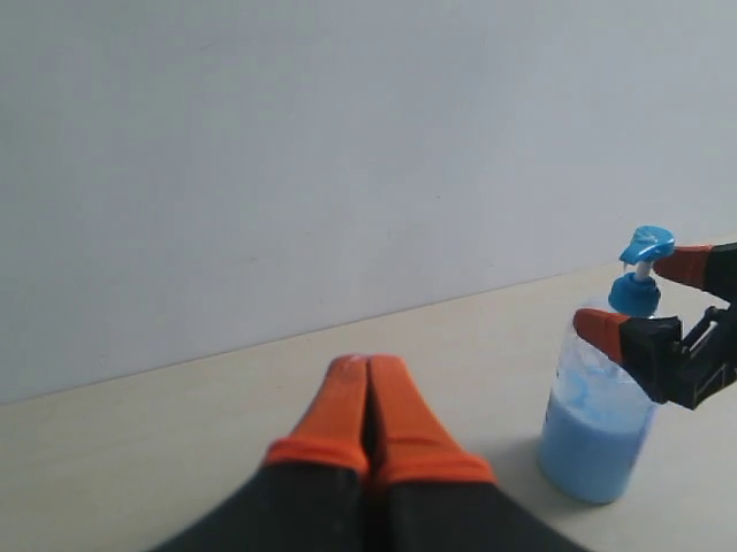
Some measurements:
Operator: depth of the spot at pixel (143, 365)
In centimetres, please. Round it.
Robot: 65 centimetres
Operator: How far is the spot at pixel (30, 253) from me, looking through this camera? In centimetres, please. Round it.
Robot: 55 centimetres
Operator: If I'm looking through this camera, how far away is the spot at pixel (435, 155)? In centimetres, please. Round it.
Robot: 66 centimetres
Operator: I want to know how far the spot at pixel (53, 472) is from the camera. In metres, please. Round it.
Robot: 0.54 metres
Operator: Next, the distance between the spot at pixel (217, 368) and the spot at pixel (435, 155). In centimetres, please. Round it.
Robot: 35 centimetres
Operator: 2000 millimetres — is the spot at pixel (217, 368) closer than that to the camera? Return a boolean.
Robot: True
